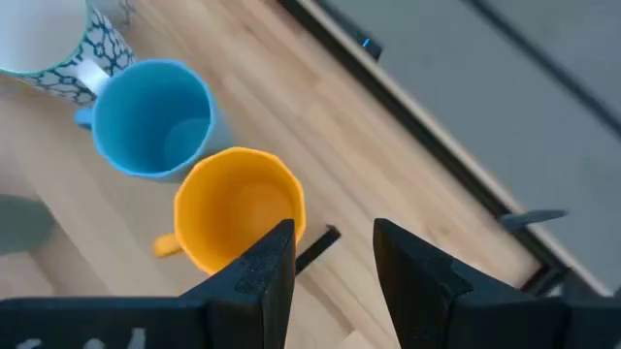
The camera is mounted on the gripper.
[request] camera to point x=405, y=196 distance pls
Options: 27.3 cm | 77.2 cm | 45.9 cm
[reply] 45.9 cm
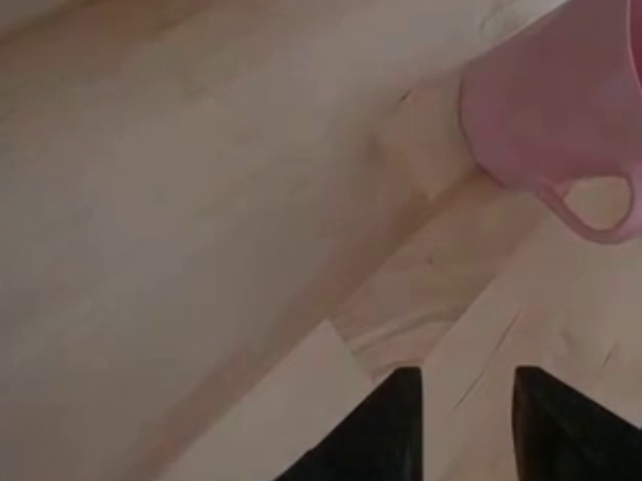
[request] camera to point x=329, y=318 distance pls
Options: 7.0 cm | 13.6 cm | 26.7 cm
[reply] 26.7 cm
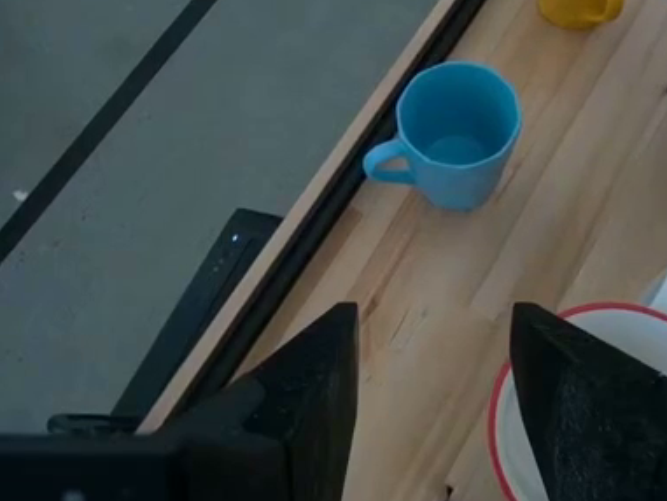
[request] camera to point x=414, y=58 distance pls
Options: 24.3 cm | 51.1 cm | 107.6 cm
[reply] 51.1 cm
